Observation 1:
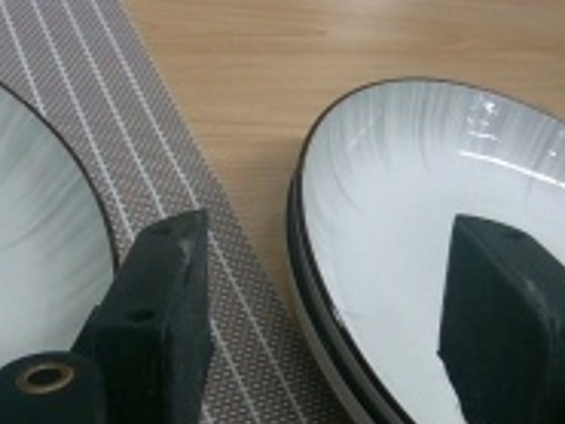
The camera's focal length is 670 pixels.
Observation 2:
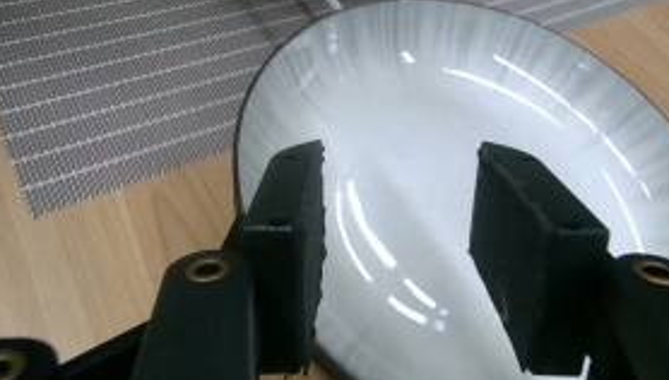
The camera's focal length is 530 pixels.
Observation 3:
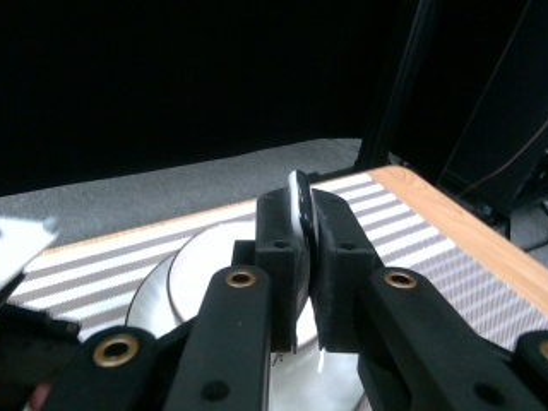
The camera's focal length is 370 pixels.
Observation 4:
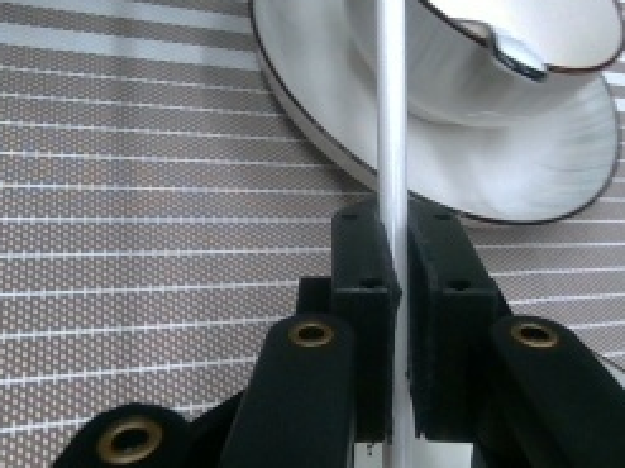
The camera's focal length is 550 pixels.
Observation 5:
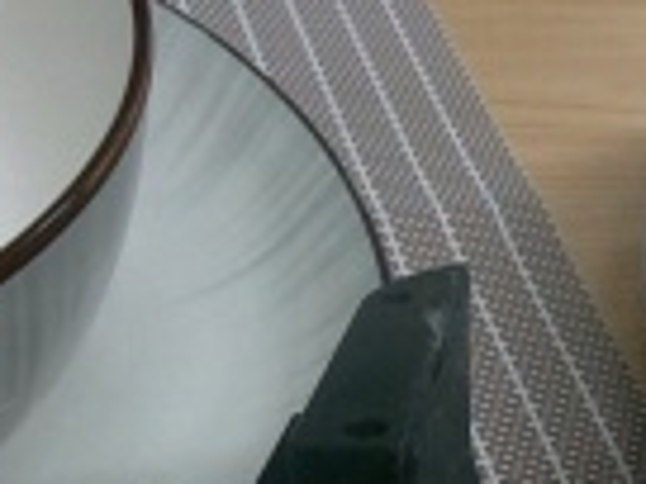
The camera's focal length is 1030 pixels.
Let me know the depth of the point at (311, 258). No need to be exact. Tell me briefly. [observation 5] The point at (311, 258) sits about 175 mm away.
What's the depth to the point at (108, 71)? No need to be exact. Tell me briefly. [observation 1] The camera is 257 mm from the point at (108, 71).
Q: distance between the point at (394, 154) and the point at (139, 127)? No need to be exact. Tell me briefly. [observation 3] ~998 mm
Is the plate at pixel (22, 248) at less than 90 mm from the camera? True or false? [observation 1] False.
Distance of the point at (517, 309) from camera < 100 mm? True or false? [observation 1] True.
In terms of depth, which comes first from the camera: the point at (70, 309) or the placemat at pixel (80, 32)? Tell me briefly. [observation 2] The closer one is the point at (70, 309).
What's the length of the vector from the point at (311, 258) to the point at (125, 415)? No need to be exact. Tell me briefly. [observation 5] Roughly 38 mm.
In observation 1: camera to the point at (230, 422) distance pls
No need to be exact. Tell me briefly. Estimated at 171 mm.
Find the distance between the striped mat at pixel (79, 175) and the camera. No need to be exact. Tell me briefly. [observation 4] Around 189 mm.
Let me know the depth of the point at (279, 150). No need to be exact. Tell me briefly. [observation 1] It's 259 mm away.
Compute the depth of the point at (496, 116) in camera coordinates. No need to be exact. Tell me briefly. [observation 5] 250 mm from the camera.
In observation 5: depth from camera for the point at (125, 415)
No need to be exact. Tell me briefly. I'd say 169 mm.
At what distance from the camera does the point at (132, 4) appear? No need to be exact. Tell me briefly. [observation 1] 297 mm from the camera.
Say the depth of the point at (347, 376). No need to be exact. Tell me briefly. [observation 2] 136 mm, roughly.
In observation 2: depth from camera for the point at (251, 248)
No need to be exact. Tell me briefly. It's 77 mm away.
